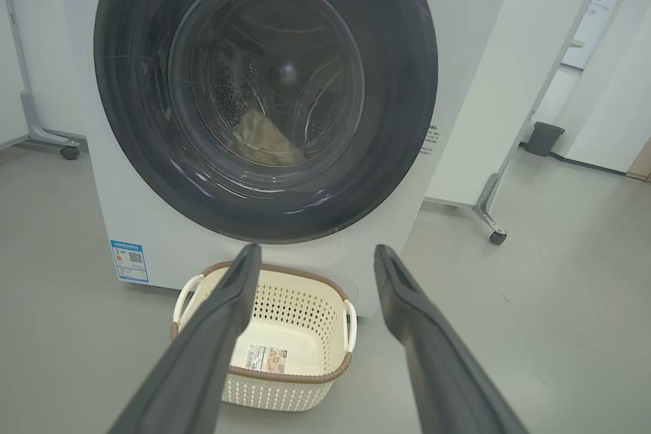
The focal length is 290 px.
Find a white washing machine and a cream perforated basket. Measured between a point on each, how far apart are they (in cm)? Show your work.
White washing machine: at (205, 82), depth ≈ 48.2 cm
Cream perforated basket: at (302, 306), depth ≈ 63.2 cm
Offset across the image ≈ 44.8 cm
Depth offset = 63.2 - 48.2 = 15.0 cm
Total distance = sqrt(offset across the image^2 + depth offset^2) = sqrt(44.8^2 + 15.0^2) = 47.2 cm
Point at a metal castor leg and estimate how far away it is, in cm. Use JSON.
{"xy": [69, 152], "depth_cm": 114.4}
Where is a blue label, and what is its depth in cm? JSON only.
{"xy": [128, 252], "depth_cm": 60.3}
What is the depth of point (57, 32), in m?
0.957
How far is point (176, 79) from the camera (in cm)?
44.4
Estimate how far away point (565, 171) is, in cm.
270.9
